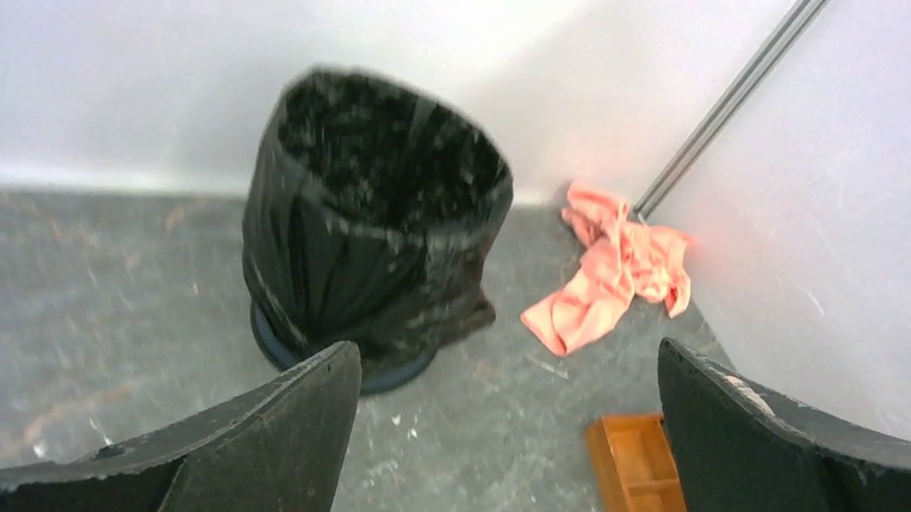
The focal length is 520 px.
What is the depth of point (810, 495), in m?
0.073
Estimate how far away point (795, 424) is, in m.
0.086
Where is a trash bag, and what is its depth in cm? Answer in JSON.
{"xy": [380, 199], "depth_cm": 60.8}
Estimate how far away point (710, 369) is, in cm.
11.6
